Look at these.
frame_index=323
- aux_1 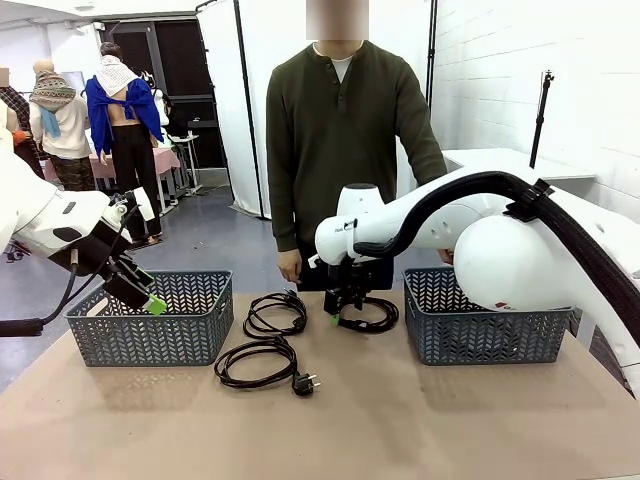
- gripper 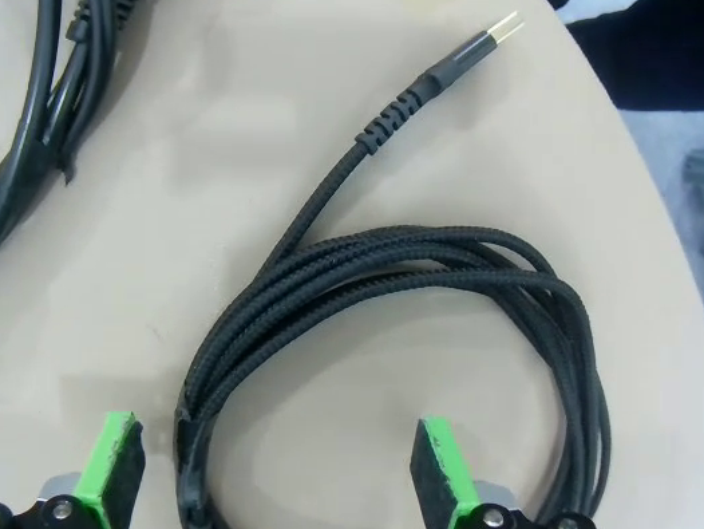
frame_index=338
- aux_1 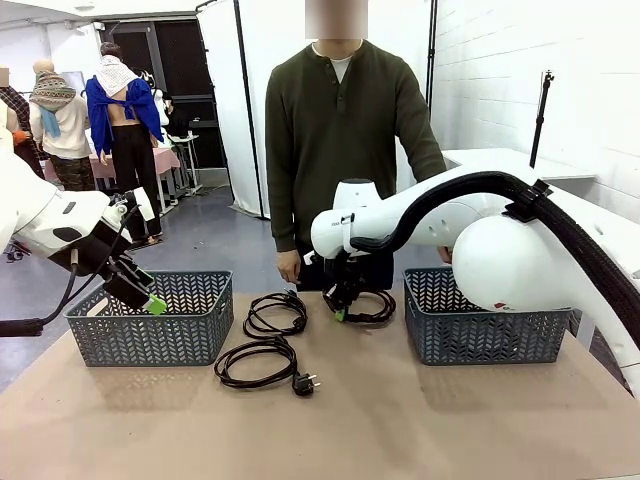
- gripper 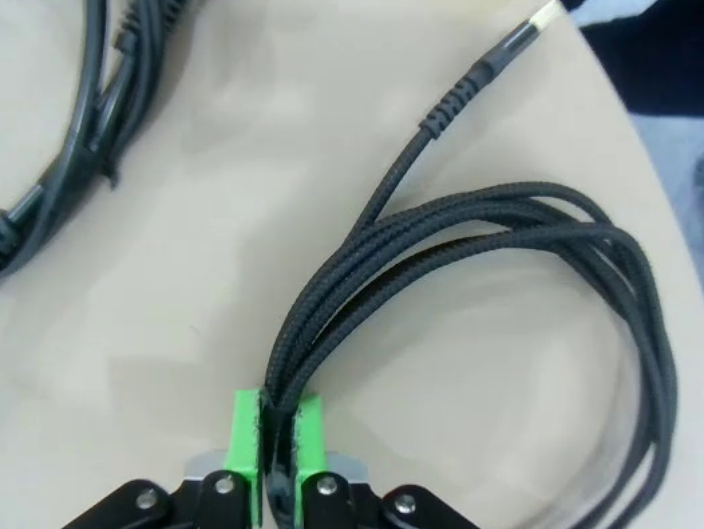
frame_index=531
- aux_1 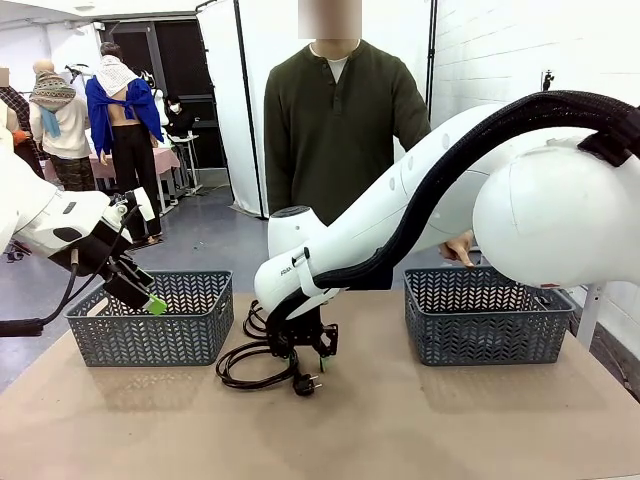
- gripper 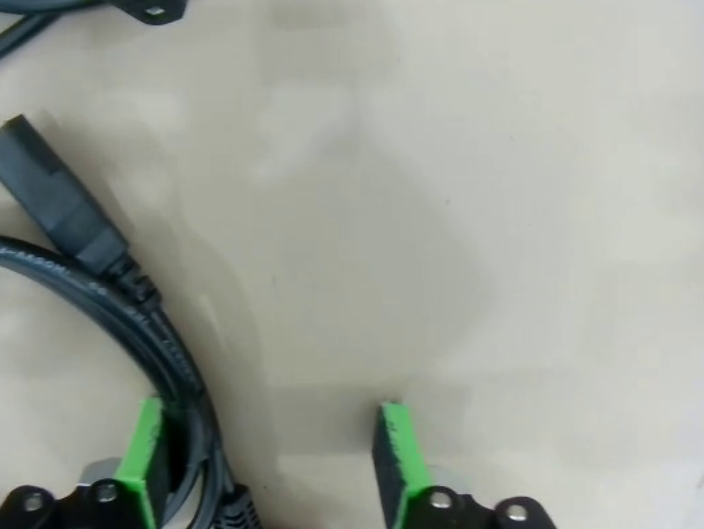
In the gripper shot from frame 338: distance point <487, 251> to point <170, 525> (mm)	108
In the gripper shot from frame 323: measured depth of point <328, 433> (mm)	148
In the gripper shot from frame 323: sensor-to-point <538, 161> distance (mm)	138
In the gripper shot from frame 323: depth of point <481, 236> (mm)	131
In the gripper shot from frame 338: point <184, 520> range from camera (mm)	89
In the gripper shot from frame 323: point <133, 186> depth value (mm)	125
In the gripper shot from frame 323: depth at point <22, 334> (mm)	128
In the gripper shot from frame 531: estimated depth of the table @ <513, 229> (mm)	139
